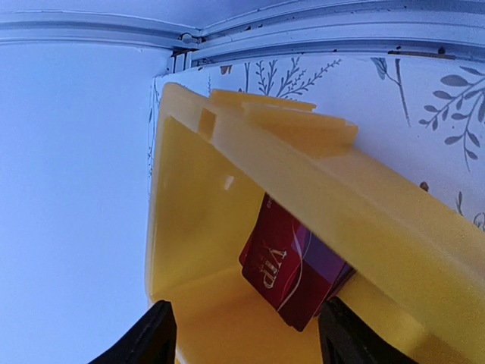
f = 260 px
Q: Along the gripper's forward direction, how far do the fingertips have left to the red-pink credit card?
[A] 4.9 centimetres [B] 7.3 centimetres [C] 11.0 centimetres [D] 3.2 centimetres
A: D
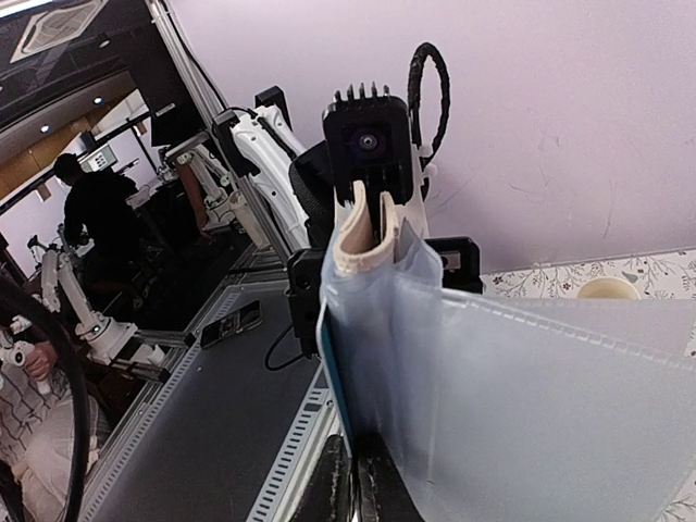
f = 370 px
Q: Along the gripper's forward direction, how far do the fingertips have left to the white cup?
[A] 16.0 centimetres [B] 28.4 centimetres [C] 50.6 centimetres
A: B
